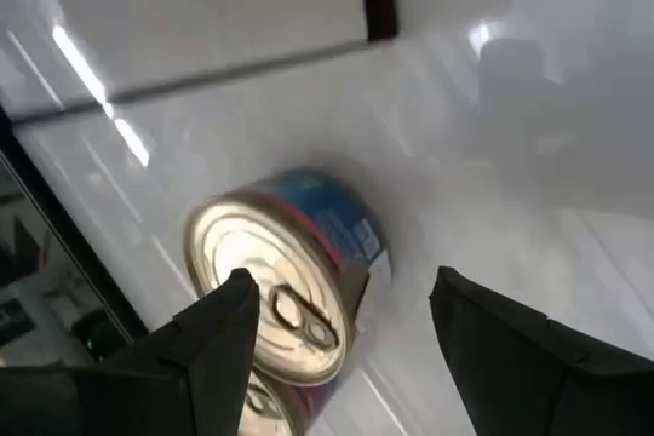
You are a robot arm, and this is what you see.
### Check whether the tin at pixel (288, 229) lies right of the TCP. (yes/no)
no

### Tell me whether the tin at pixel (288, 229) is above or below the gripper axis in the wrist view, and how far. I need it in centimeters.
The tin at pixel (288, 229) is 0.7 centimetres up.

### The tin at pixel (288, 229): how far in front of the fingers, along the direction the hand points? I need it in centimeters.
The tin at pixel (288, 229) is 2.9 centimetres ahead.

